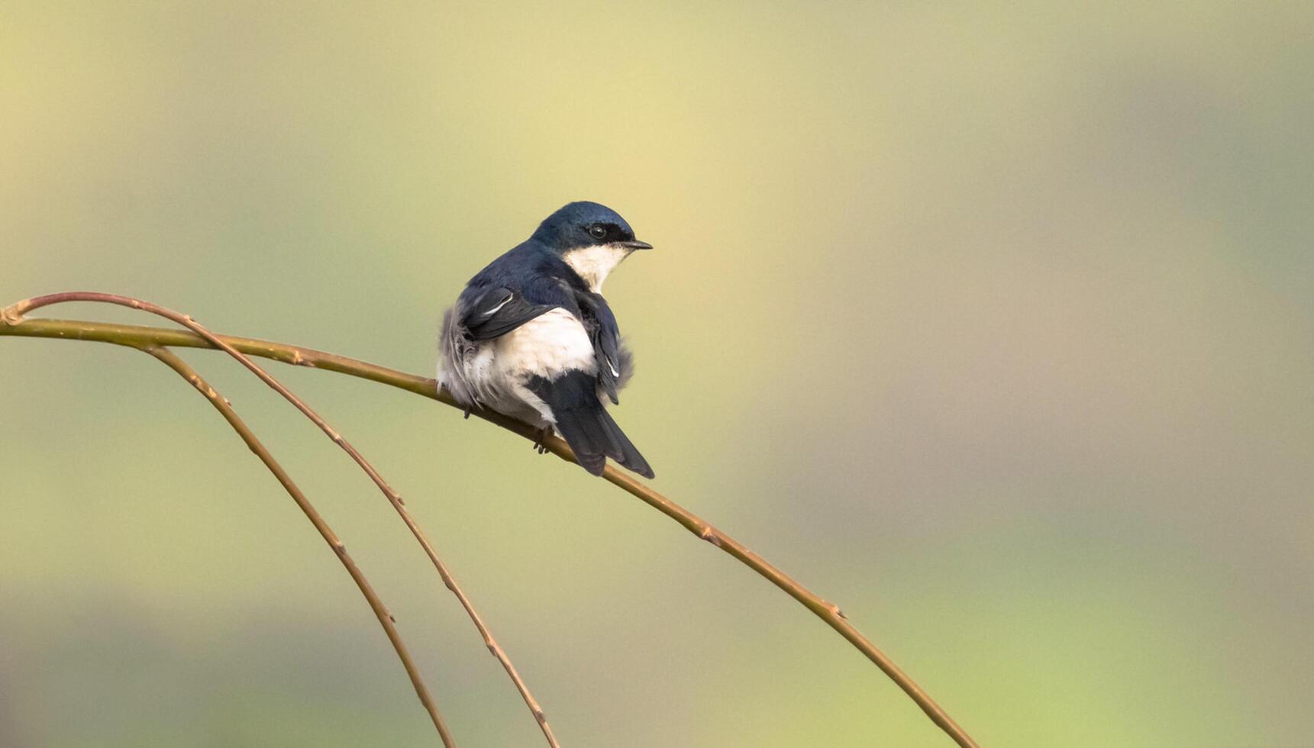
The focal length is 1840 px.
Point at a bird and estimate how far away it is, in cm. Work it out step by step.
Location: (548, 336)
Opposite edges: (543, 449), (548, 217)
Apparent size = √((548 - 543)² + (449 - 217)²) = 232 px
True size ≈ 7.5 cm
Distance from the camera = focal length · true size / apparent size = 1840 · 7.5 / 232 = 59.5 cm
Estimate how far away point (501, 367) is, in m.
0.58
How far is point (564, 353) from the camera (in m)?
0.58
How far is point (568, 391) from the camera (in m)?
0.57
